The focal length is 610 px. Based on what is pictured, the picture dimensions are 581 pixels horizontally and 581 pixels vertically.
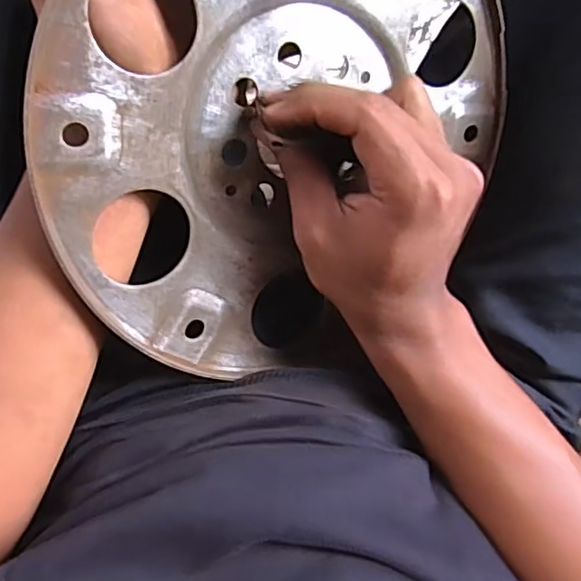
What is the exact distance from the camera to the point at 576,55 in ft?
1.10

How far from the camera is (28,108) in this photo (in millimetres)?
235

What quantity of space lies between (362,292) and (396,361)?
1.74 inches

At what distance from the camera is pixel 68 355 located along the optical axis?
28.9 cm

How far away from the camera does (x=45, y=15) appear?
0.747 feet

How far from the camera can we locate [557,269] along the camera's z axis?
0.35 m

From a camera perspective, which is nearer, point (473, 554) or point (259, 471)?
point (259, 471)

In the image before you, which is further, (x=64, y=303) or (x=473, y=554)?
(x=473, y=554)

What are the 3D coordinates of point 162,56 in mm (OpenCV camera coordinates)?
(-58, -106, 266)

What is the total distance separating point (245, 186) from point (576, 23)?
204mm

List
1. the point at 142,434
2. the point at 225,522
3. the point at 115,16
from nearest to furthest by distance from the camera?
the point at 115,16, the point at 225,522, the point at 142,434

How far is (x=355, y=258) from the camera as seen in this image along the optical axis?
0.28m

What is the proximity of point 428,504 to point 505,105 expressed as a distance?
23.0 cm

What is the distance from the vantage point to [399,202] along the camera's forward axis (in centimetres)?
26.4

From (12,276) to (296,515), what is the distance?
167 mm

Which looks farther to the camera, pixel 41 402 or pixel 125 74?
pixel 41 402

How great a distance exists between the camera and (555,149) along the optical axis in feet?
1.13

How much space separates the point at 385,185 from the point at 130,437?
0.581 feet

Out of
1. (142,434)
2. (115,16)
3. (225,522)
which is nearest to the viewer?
(115,16)

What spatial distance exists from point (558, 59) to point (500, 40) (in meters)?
0.03

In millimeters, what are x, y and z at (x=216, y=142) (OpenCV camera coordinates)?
(-36, -73, 292)

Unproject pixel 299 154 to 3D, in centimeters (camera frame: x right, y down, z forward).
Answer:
(0.4, -6.5, 28.8)

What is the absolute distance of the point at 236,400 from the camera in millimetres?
321
